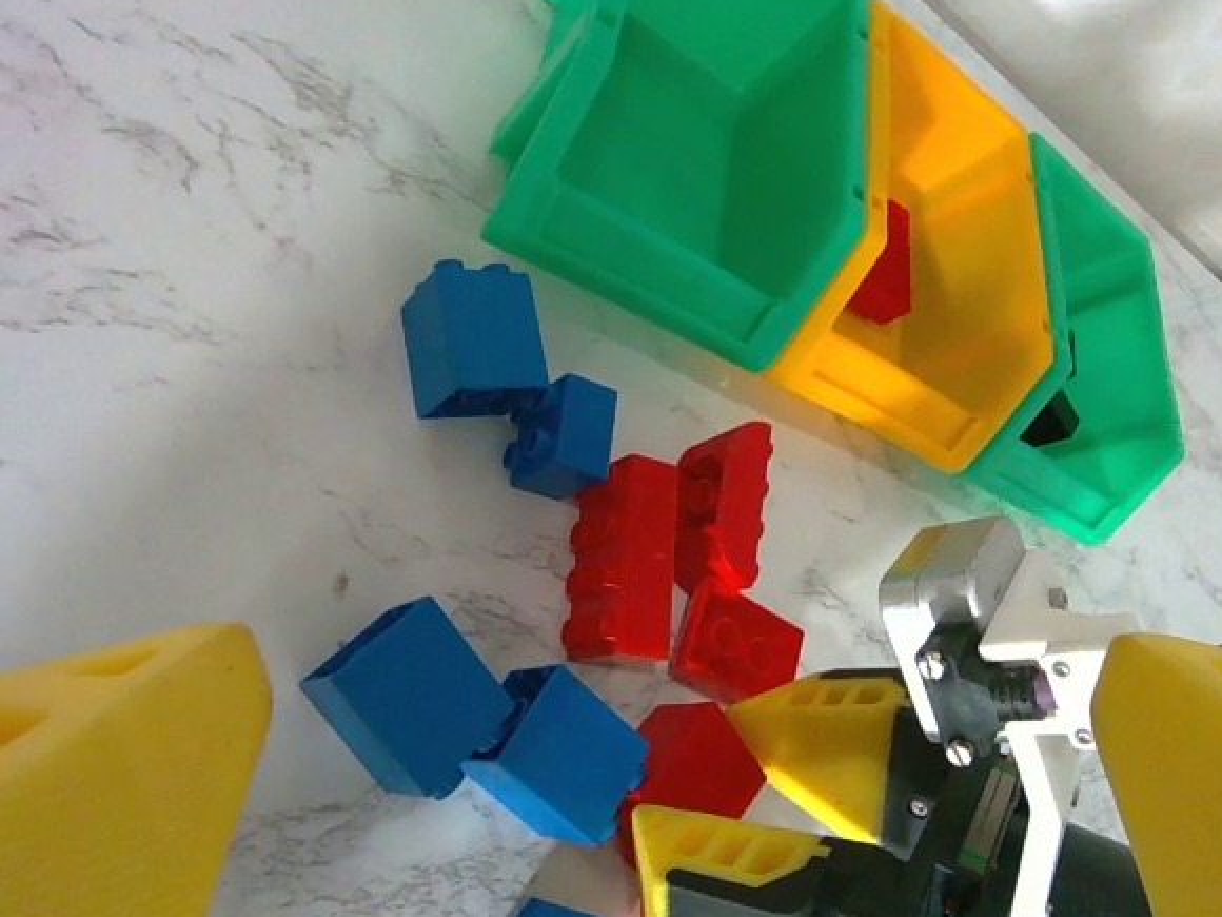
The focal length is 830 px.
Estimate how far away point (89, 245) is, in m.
0.219
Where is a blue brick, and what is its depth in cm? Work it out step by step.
Position in the image: (405, 692)
Edge pixels: (354, 754), (474, 655)
Size in the image = sqrt((474 - 354)**2 + (754 - 655)**2) = 156 px
True size ~ 4.0 cm
Distance from the camera = focal length * true size / size in the image = 830 * 4.0 / 156 = 21.3 cm
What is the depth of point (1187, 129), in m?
0.682
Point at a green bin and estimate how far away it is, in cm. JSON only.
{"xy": [681, 148], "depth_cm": 37.3}
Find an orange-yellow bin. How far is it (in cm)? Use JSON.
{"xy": [881, 386], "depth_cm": 34.3}
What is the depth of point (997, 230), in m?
0.406
